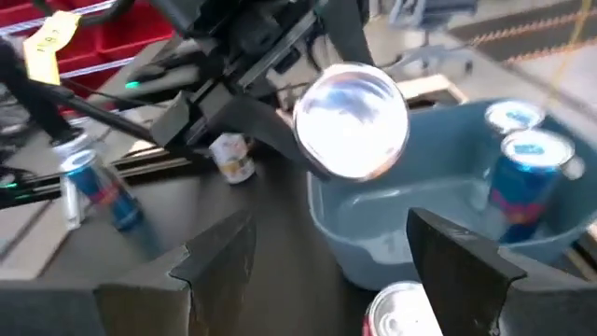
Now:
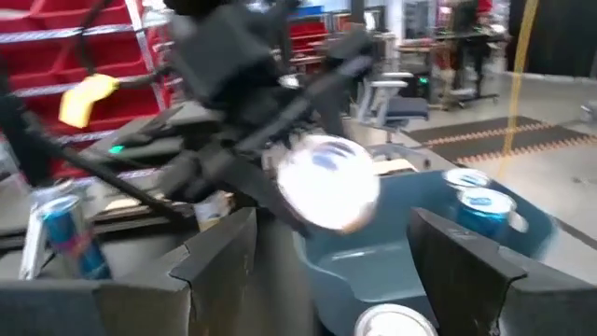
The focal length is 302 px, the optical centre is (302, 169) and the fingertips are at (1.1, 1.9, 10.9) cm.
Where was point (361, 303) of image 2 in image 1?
[381, 266]
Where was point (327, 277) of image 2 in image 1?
[342, 244]
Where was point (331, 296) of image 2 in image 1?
[349, 258]
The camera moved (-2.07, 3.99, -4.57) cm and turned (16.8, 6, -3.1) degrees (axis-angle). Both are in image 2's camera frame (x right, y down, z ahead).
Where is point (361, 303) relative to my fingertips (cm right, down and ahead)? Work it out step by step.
Match in image 1: (381, 266)
Lens distortion: small
Without the rotation = (381, 266) rotated by (-16.8, -6, 3.1) degrees = (349, 378)
Shift in y = 378 - 303 = 75 px
Pixels from centre = 378 - 169 = 209 px
Depth = (focal length × move down - pixels from centre × move ahead) / shift = (302 × 3.99 - 209 × (-4.57)) / 75 = (1204.98 - (-955.13)) / 75 = 2160.11 / 75 = 28.8 cm
Right of the camera = (x - centre x) × depth / focal length = (361 - 302) × 28.8 / 302 = 5.6 cm
Down from the camera = (y - centre y) × depth / focal length = (303 - 169) × 28.8 / 302 = 12.8 cm
Offset = (right, down, depth) - fingertips = (5.6, 12.8, 28.8) - (1.1, 1.9, 10.9) = (4.5, 10.9, 17.9) cm
Would the fingertips close on that exact spot? no
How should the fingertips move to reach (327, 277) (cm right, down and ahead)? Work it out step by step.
Match in image 1: (342, 244)
Lens distortion: small
Without the rotation = (342, 244) rotated by (-16.8, -6, 3.1) degrees = (306, 349)
Shift in y = 349 - 277 = 72 px
Pixels from centre = 349 - 169 = 180 px
Depth = (focal length × move down - pixels from centre × move ahead) / shift = (302 × 3.99 - 180 × (-4.57)) / 72 = (1204.98 - (-822.6)) / 72 = 2027.58 / 72 = 28.2 cm
Right of the camera = (x - centre x) × depth / focal length = (327 - 302) × 28.2 / 302 = 2.3 cm
Down from the camera = (y - centre y) × depth / focal length = (277 - 169) × 28.2 / 302 = 10.1 cm
Offset = (right, down, depth) - fingertips = (2.3, 10.1, 28.2) - (1.1, 1.9, 10.9) = (1.2, 8.2, 17.3) cm
Would the fingertips close on that exact spot? no
